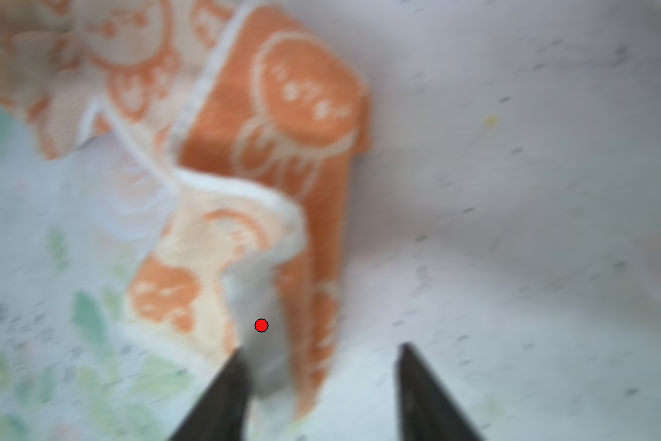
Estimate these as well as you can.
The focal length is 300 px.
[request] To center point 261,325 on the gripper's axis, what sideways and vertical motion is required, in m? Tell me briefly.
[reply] Slide 0.017 m left and 0.016 m up.
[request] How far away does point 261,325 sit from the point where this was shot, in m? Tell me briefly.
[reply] The depth is 0.086 m.
